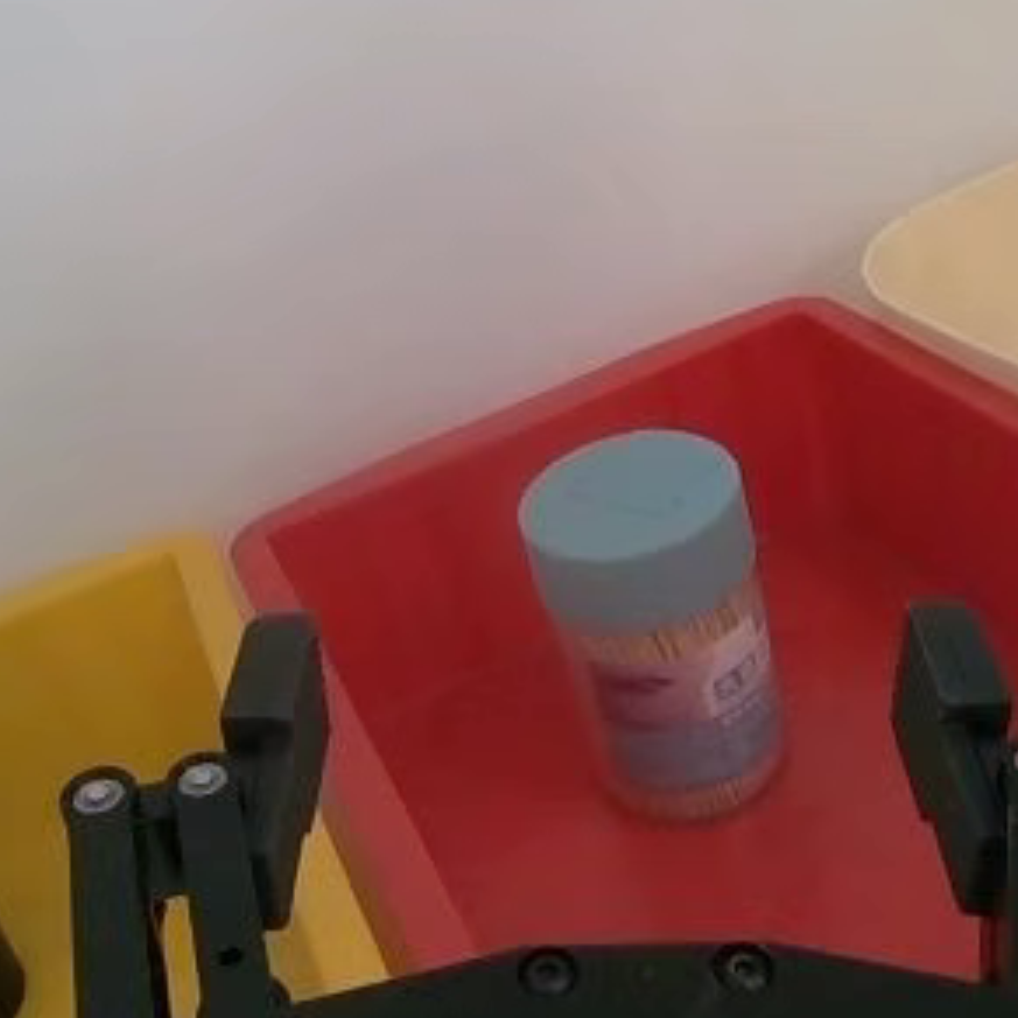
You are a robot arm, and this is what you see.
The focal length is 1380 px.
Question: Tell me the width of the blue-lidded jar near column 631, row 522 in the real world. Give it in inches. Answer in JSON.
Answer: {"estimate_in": 1.7}

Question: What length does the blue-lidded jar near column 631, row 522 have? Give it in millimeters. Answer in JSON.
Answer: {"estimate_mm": 92}

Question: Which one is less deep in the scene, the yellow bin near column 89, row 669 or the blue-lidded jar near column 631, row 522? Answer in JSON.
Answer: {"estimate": "blue-lidded jar"}

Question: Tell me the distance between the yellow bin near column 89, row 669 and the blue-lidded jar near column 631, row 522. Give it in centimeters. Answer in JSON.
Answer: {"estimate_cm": 15.5}

